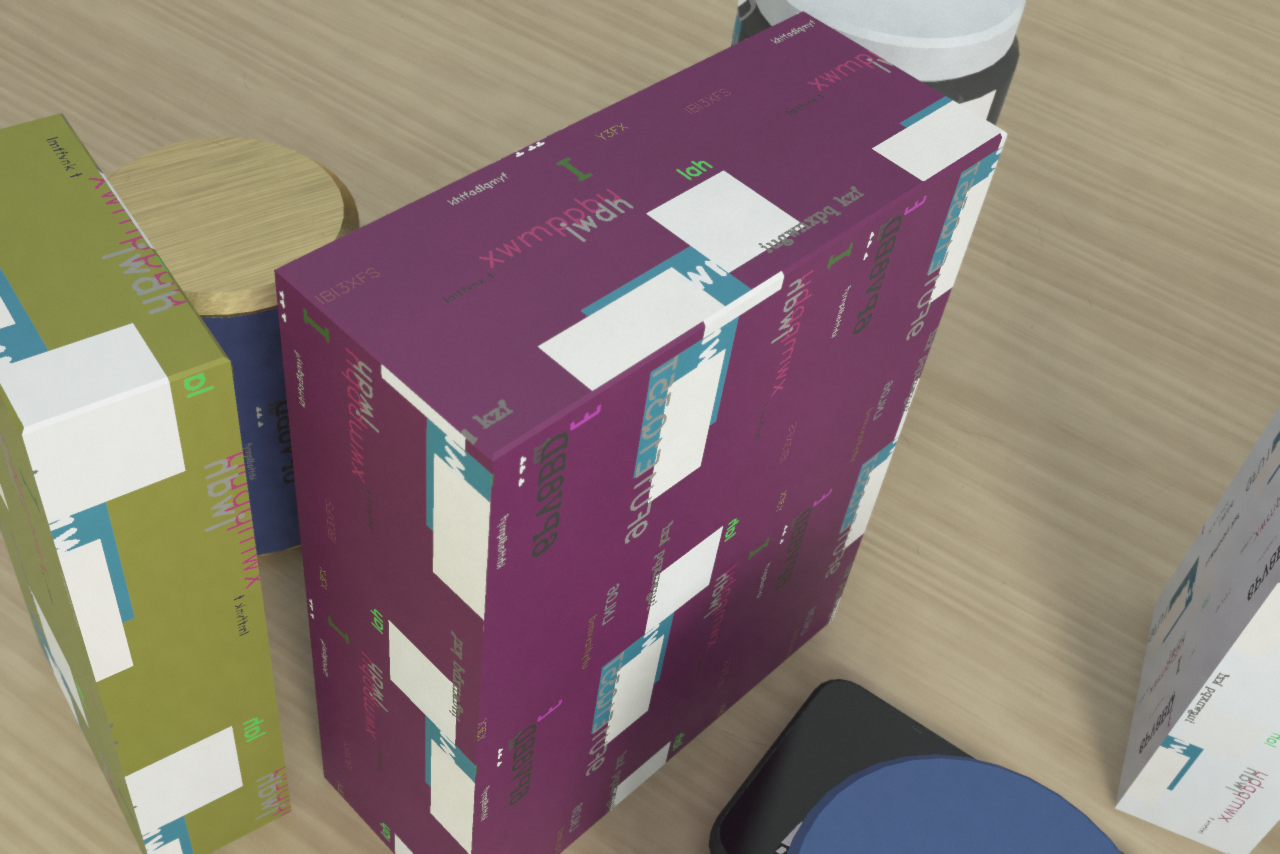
[INFO] farther of the box @ (611, 428) and the spot at (209, 724): the spot at (209, 724)
[INFO] farther of the spot at (54, 205) and the spot at (571, 843): the spot at (571, 843)
[INFO] farther of the spot at (476, 574) and the spot at (578, 827): the spot at (578, 827)
[INFO] the spot at (753, 309) range from camera: 279 millimetres
[INFO] the box @ (611, 428) → the spot at (54, 205) length: 123 millimetres
[INFO] the spot at (650, 559) z-depth: 316 millimetres
[INFO] straight-line distance the spot at (476, 574) to the spot at (650, 559): 60 millimetres
